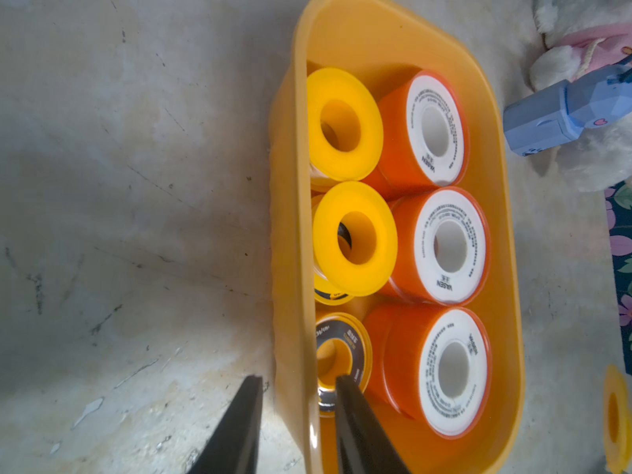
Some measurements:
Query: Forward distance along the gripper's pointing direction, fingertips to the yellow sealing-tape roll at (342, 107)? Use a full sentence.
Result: Ignoring sideways offset, the yellow sealing-tape roll at (342, 107) is ahead of the fingertips along the gripper's axis by 4.0 inches.
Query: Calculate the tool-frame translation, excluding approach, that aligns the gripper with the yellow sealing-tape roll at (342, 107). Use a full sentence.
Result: The gripper should go 0.9 inches to the right and 3.2 inches up.
